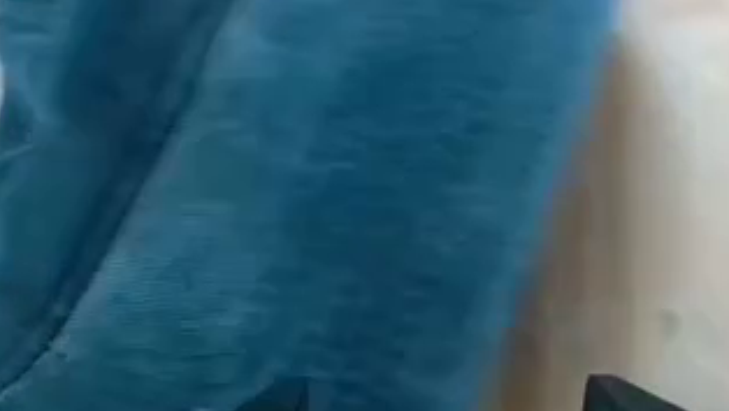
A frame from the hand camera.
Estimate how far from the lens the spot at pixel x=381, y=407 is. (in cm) About 13.9 cm
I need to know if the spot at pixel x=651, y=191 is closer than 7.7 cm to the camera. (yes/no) No
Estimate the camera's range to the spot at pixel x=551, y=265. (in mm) About 151 mm
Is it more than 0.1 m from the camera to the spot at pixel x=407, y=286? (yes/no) Yes
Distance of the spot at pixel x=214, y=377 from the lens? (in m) About 0.151 m
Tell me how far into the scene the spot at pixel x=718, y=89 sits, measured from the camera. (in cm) About 15.5 cm
